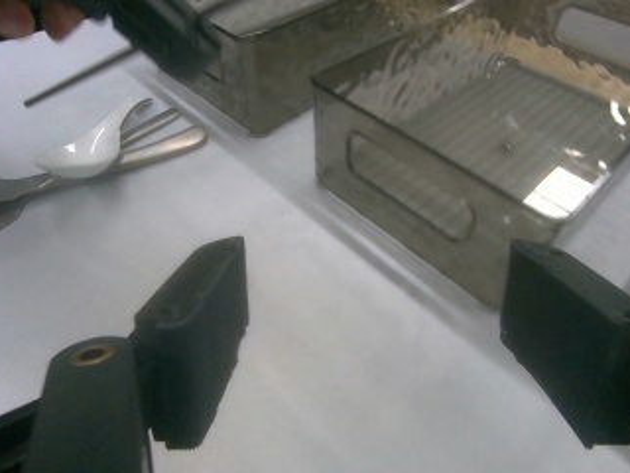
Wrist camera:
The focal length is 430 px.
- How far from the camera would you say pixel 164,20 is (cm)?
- 18.3 cm
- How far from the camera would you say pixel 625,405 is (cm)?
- 6.9 cm
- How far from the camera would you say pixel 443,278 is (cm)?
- 24.3 cm
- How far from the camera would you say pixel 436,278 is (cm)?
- 24.3 cm
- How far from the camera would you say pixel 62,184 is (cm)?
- 29.3 cm
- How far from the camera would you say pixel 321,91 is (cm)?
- 23.3 cm
